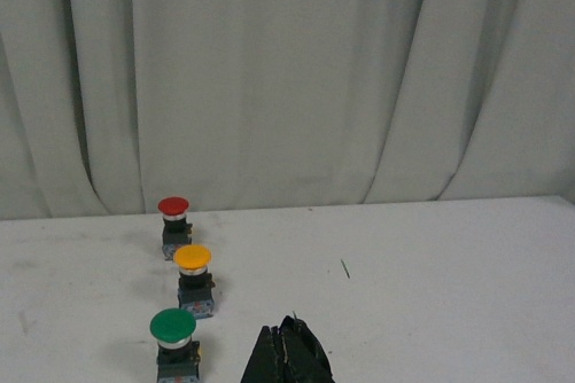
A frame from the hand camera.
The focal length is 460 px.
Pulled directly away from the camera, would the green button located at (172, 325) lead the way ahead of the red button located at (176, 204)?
no
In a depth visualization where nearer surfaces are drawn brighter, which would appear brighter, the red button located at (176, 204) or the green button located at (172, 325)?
the green button
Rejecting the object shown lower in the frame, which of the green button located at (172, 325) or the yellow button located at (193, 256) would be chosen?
the yellow button
